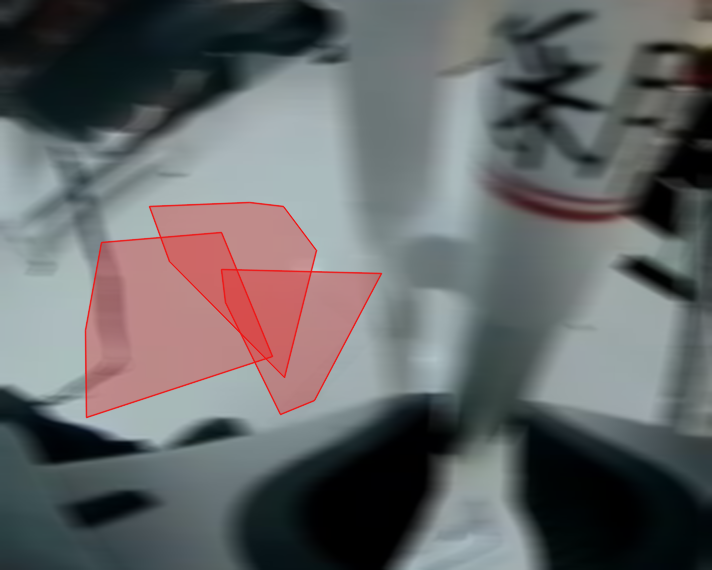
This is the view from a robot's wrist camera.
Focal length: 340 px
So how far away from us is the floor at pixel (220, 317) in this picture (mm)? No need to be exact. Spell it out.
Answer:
nine hundred thirty-eight millimetres
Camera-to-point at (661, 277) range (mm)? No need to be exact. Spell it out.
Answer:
eight hundred sixty-four millimetres
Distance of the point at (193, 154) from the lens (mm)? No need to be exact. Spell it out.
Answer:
one thousand two hundred ninety-six millimetres
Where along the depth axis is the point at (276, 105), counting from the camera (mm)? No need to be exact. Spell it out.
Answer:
one thousand four hundred fifty-six millimetres
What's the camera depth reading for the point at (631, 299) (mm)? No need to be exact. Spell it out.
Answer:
eight hundred forty-six millimetres
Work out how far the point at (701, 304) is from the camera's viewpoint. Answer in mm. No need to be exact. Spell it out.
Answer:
seven hundred millimetres
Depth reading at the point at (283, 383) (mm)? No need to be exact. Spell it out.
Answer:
eight hundred forty millimetres
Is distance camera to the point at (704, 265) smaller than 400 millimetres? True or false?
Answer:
false
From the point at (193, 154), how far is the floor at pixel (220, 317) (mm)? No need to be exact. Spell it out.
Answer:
seven hundred twenty-six millimetres
